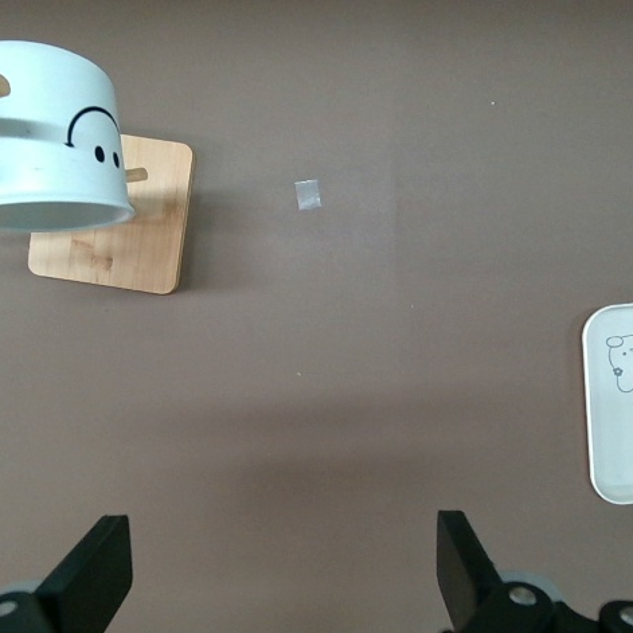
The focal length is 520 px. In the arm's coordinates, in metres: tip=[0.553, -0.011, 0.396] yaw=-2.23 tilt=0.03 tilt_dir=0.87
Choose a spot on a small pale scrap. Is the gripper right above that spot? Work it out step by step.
Small pale scrap: pixel (305, 188)
Spot straight below the gripper: (320, 353)
Error right in the image ≈ -0.011 m
Error up in the image ≈ 0.176 m
Image right, in the arm's axes = (cos(yaw), sin(yaw)) = (cos(-2.23), sin(-2.23)) = (-0.612, -0.790)
Image up, in the arm's axes = (-sin(yaw), cos(yaw)) = (0.790, -0.612)
Move = error right · image right + error up · image up = -0.011 · (-0.612, -0.790) + 0.176 · (0.790, -0.612) = (0.146, -0.099) m
Goal = tip + move = (0.553, -0.011) + (0.146, -0.099) = (0.699, -0.110) m
Distance to move = √(0.146² + (-0.099)²) = 0.176 m
Lined up (within 0.02 m)? 0.176 ≥ 0.02, so no
